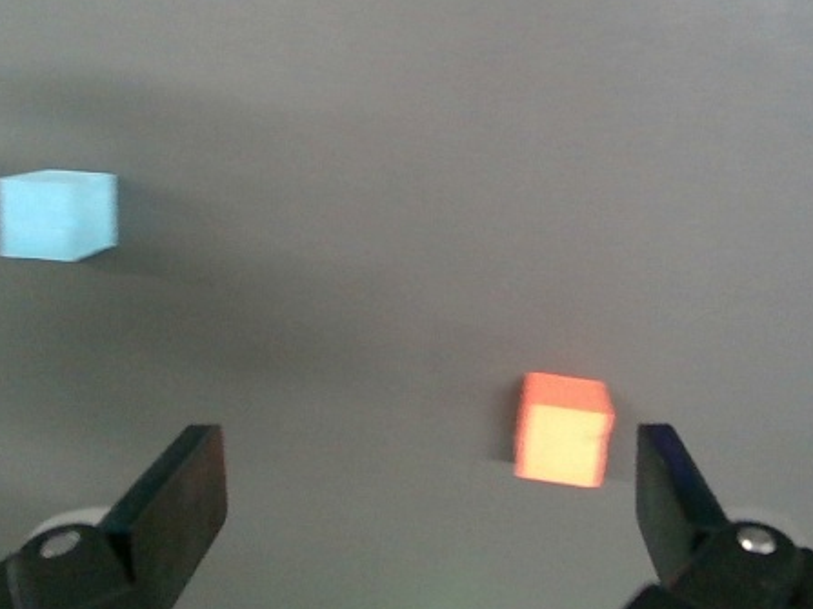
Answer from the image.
[INFO] object width the orange block at x=564, y=411 (cm): 7
[INFO] depth reading for the blue block at x=55, y=215 (cm): 53
[INFO] the orange block at x=564, y=411 depth (cm): 53
